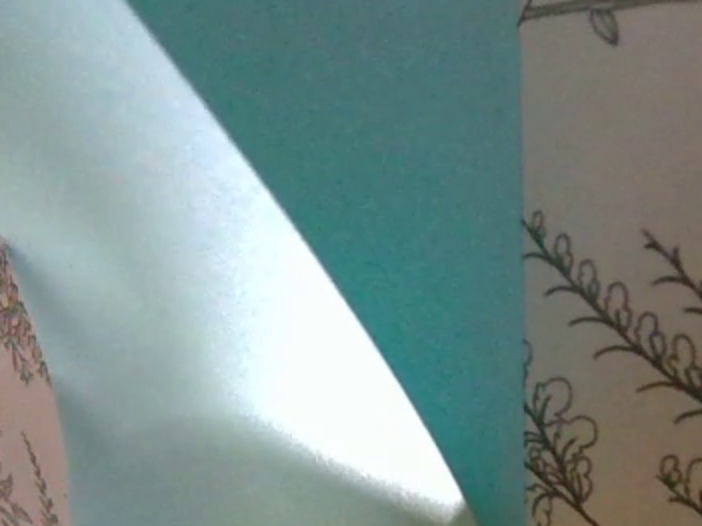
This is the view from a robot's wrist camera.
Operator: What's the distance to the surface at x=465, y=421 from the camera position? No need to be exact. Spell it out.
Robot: seventy-one millimetres
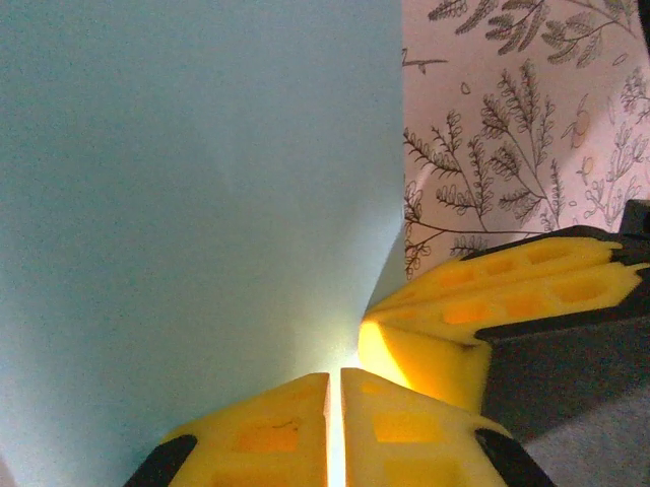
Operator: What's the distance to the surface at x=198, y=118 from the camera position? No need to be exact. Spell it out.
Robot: seventy-one millimetres
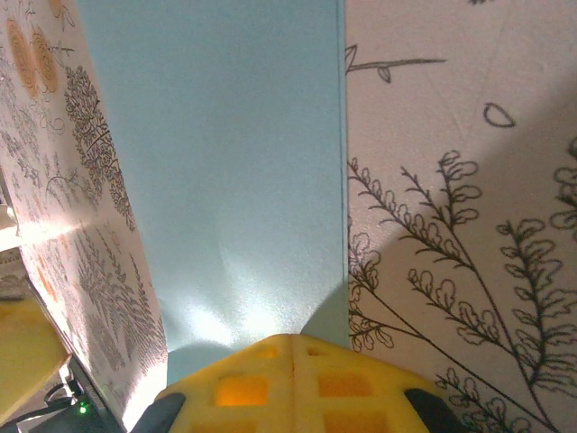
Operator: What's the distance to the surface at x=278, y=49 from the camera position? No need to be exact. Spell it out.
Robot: sixty-six millimetres
